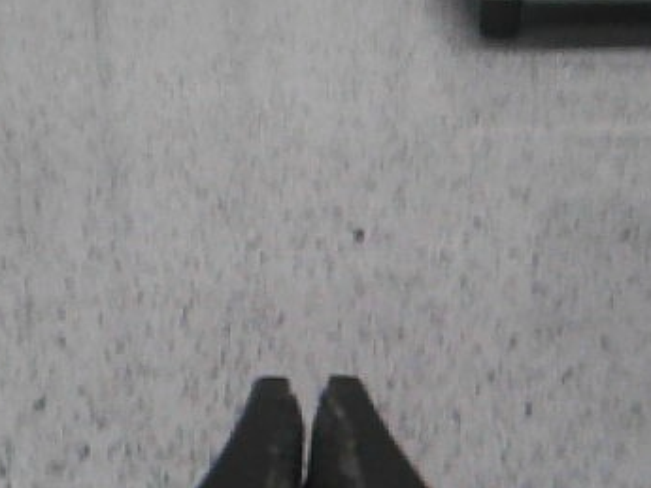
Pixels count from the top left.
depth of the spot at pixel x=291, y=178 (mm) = 304
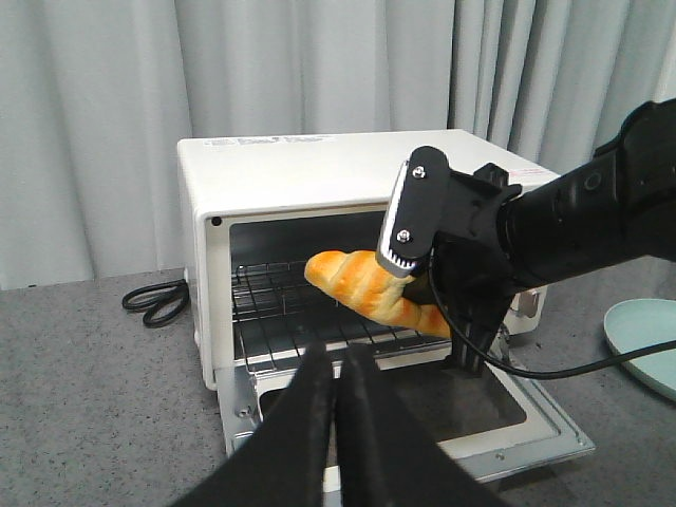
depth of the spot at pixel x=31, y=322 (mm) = 585
